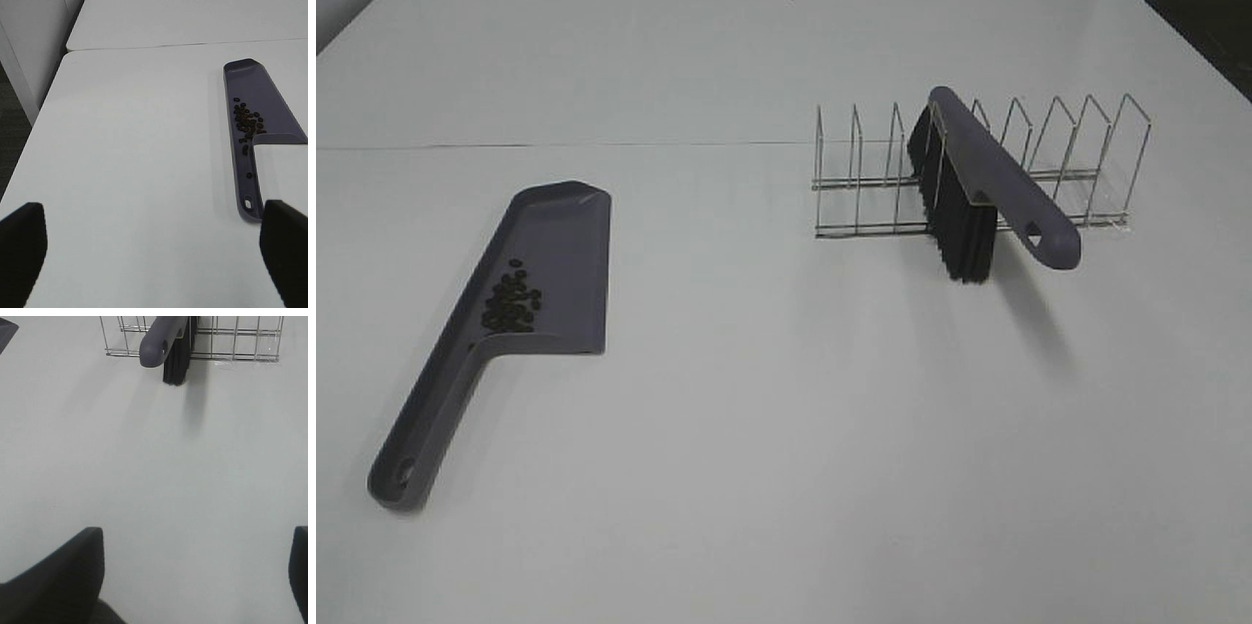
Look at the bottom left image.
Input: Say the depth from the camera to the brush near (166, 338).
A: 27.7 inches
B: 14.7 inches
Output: B
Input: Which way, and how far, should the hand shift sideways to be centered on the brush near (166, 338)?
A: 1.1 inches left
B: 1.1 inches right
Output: A
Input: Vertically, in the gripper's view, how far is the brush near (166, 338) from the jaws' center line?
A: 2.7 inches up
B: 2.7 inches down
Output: A
